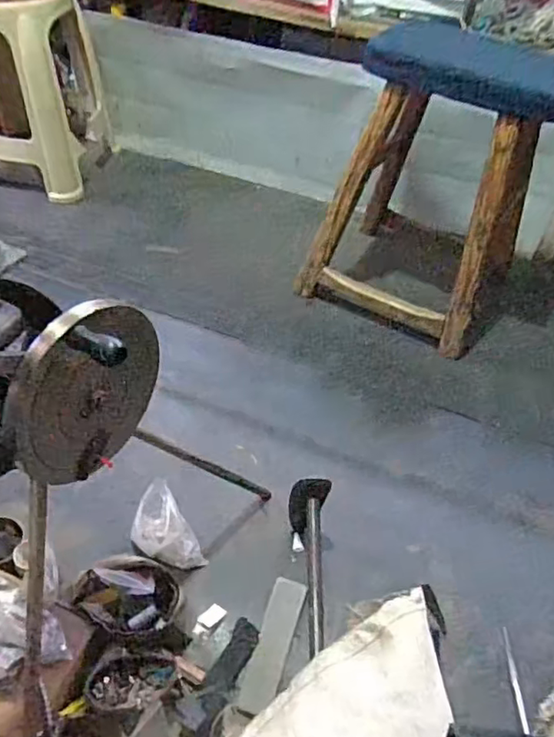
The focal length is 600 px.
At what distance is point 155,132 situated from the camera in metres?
1.626

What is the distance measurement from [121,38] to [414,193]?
2.631 ft

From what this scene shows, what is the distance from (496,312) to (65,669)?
3.124ft

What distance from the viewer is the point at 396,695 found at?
367 millimetres

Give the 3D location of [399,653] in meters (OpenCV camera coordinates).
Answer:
(0.082, 0.193, 0.387)

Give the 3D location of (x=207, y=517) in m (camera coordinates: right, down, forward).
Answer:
(-0.110, 0.236, 0.913)

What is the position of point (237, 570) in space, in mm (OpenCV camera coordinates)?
(-60, 304, 866)

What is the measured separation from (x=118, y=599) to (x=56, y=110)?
3.468 ft

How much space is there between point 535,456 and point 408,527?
0.297 m

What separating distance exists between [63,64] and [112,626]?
1391 mm

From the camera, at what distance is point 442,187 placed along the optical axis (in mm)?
1348

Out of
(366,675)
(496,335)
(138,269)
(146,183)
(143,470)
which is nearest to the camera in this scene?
(366,675)

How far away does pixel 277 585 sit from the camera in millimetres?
815

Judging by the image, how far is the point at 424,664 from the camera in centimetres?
38.9

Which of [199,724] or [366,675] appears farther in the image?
[199,724]

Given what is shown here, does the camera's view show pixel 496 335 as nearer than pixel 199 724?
No

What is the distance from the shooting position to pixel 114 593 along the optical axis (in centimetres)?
73.6

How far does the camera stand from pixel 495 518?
3.162ft

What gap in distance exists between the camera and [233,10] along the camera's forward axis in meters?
1.357

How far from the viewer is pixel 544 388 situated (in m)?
1.144

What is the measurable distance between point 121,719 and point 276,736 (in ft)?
1.215

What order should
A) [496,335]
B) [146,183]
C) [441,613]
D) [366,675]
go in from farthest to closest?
1. [146,183]
2. [496,335]
3. [441,613]
4. [366,675]

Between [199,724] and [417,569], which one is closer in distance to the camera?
[199,724]
